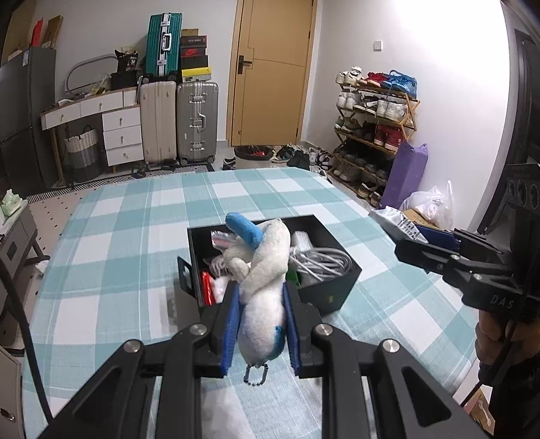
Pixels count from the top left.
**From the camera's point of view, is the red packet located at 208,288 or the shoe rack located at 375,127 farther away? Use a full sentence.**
Of the shoe rack located at 375,127 and the red packet located at 208,288, the camera is farther from the shoe rack.

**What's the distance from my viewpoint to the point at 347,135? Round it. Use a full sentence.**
From the look of it, the point at 347,135 is 165 cm from the camera.

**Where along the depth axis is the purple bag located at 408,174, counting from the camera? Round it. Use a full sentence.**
From the viewpoint of this photo, the purple bag located at 408,174 is 121 cm away.

